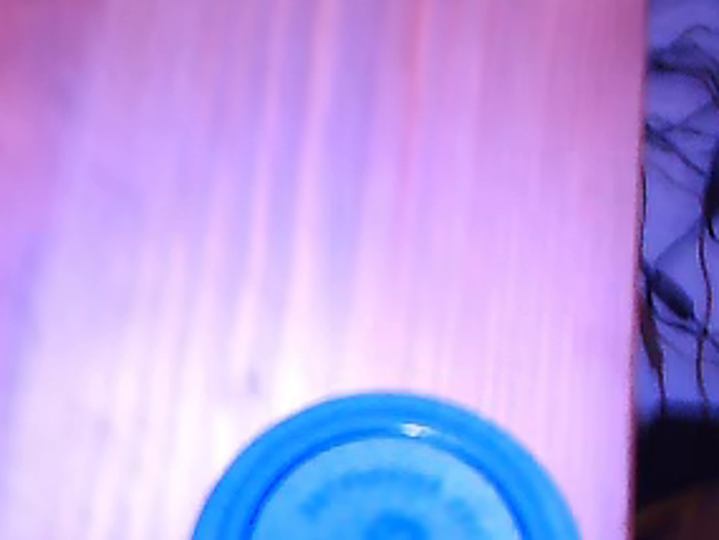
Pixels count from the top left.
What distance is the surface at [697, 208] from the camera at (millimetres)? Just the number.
971

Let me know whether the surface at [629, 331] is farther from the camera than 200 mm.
No.

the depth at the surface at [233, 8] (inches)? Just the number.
7.1

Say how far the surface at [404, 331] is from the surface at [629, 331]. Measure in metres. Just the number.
0.033

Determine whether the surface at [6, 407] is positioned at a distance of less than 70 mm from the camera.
No.

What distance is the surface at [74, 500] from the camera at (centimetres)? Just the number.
14.9

